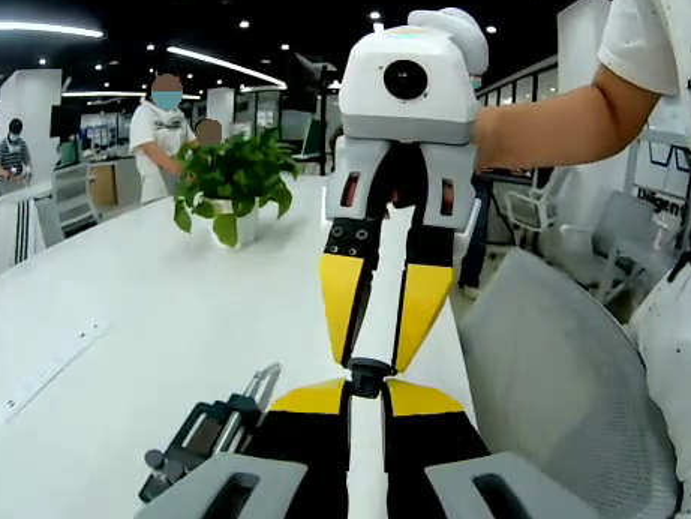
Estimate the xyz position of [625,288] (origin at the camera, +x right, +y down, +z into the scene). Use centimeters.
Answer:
(171.1, 20.5, 138.4)

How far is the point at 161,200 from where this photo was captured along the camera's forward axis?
4.163 feet

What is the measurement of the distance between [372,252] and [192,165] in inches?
27.48

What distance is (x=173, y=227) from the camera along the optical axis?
92.7 cm

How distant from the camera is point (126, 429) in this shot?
262 millimetres

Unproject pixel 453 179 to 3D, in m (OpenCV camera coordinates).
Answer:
(0.058, -0.043, 0.160)

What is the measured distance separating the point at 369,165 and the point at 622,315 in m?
2.049

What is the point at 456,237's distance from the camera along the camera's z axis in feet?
0.482

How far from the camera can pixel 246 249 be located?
778 mm

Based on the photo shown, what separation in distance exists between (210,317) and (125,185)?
14.541 feet

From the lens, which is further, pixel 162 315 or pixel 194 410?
pixel 162 315

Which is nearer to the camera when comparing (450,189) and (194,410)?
(450,189)

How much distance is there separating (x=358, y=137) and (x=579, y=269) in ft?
6.532

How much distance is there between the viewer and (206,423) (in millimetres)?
274

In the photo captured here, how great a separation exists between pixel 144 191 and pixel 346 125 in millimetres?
1626

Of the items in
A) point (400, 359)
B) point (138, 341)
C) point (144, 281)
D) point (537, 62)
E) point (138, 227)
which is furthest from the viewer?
point (537, 62)

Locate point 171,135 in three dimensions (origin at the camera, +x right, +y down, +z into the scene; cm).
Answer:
(-92.4, -63.5, 140.3)

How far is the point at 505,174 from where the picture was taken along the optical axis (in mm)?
2726

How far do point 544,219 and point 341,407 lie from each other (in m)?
2.328

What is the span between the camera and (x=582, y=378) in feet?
0.782

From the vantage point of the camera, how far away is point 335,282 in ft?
0.469

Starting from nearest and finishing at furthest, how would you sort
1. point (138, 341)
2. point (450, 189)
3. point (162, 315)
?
1. point (450, 189)
2. point (138, 341)
3. point (162, 315)
